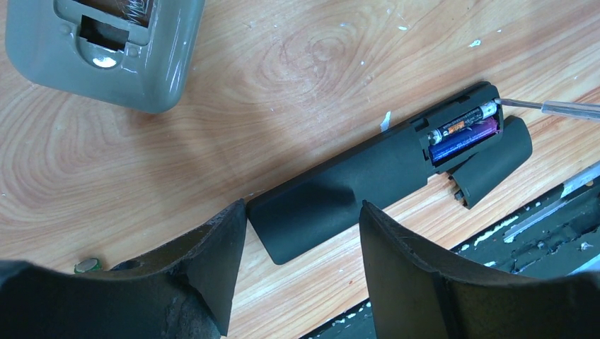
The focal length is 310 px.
> Say the depth of the surface at column 271, row 265. (in inches)
7 in
> What depth would a depth sensor at the camera report for the surface at column 18, row 92 in inches?
4 in
> How far away from the viewer does the surface at column 250, row 44 sit in inches?
5 in
> Based on this photo, what's the distance between the surface at column 271, row 265 and the surface at column 250, row 44 in inches?
5 in
